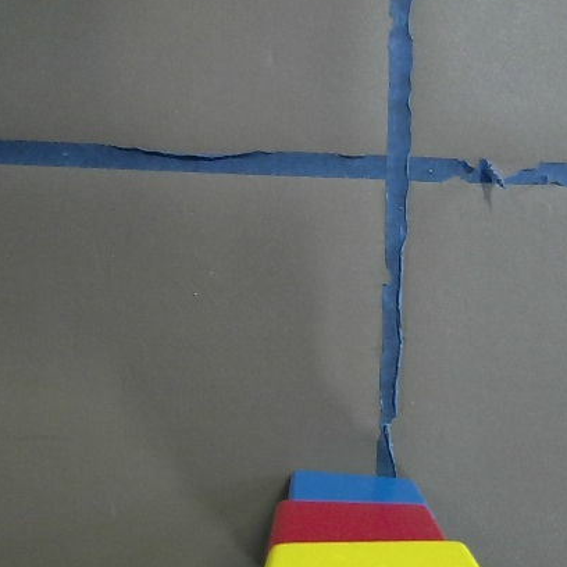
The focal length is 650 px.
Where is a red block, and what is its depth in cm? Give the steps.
Position in the image: (300, 520)
Opposite edges: (273, 524), (433, 517)
Apparent size = √((433 - 273)² + (524 - 517)²) = 160 px
Real size ≈ 5.0 cm
Depth = focal length × real size / apparent size = 650 × 5.0 / 160 = 20.3 cm
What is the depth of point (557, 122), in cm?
27.1
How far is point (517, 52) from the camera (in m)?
0.271
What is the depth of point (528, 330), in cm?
27.1
